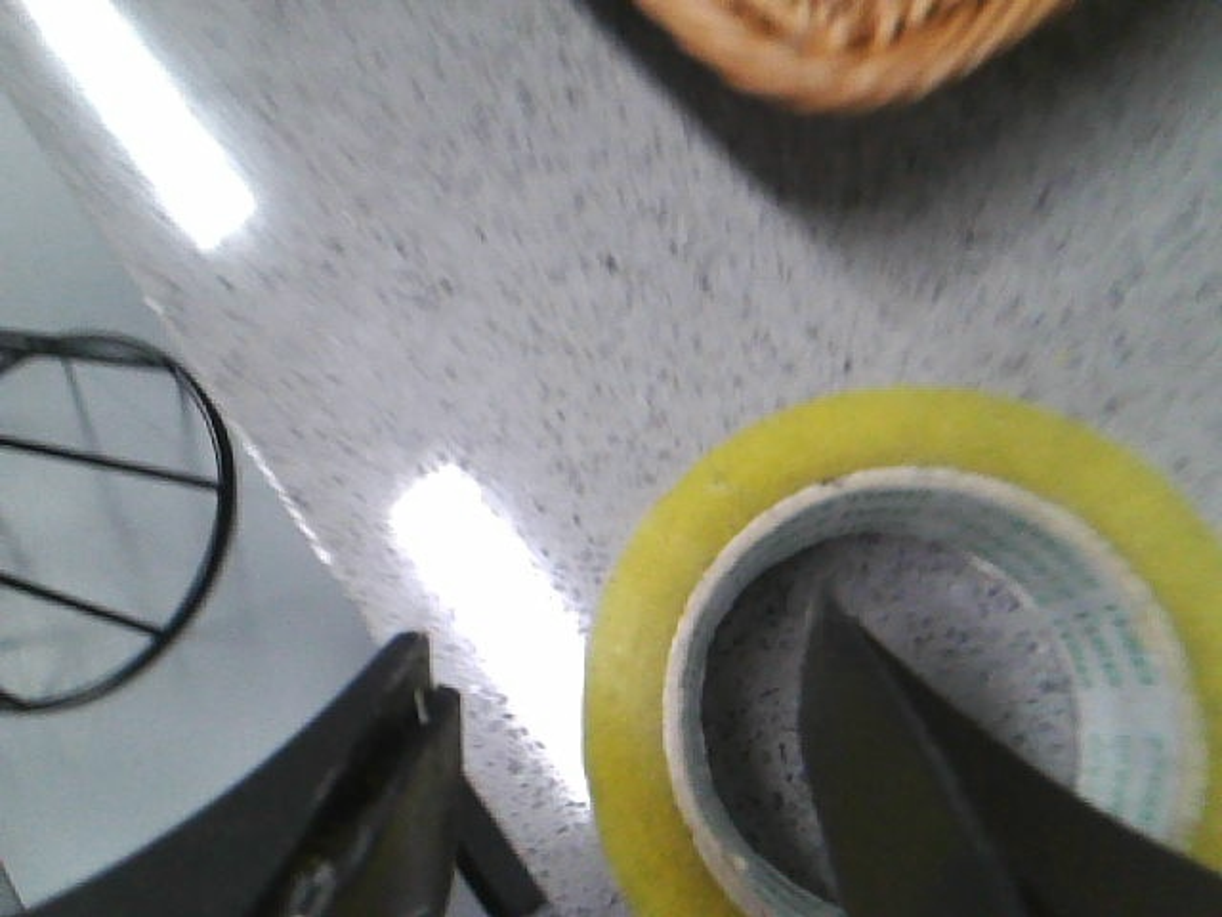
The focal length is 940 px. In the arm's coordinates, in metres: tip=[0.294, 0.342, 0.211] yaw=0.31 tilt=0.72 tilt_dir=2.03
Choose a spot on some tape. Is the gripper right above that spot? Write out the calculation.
Tape: at (1075, 486)
Where the gripper would land: (661, 716)
Gap right in the picture ≈ 0.070 m
Gap up in the picture ≈ 0.034 m
Picture right, in the arm's axes = (cos(yaw), sin(yaw)) = (cos(0.31), sin(0.31)) = (0.952, 0.305)
Picture up, in the arm's axes = (-sin(yaw), cos(yaw)) = (-0.305, 0.952)
Move = gap right · picture right + gap up · picture up = 0.070 · (0.952, 0.305) + 0.034 · (-0.305, 0.952) = (0.056, 0.054) m
New position = tip + move = (0.294, 0.342) + (0.056, 0.054) = (0.350, 0.396) m
Distance to move = √(0.056² + 0.054²) = 0.078 m
Lined up (within 0.02 m)? 0.078 ≥ 0.02, so no
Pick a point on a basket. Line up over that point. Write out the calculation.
Basket: at (816, 56)
Where the gripper would land: (661, 716)
Gap right in the picture ≈ 0.033 m
Gap up in the picture ≈ 0.107 m
Picture right, in the arm's axes = (cos(yaw), sin(yaw)) = (cos(0.31), sin(0.31)) = (0.952, 0.305)
Picture up, in the arm's axes = (-sin(yaw), cos(yaw)) = (-0.305, 0.952)
Move = gap right · picture right + gap up · picture up = 0.033 · (0.952, 0.305) + 0.107 · (-0.305, 0.952) = (-0.001, 0.112) m
New position = tip + move = (0.294, 0.342) + (-0.001, 0.112) = (0.293, 0.454) m
Distance to move = √((-0.001)² + 0.112²) = 0.112 m
Lined up before moving (within 0.02 m)? 0.112 ≥ 0.02, so no
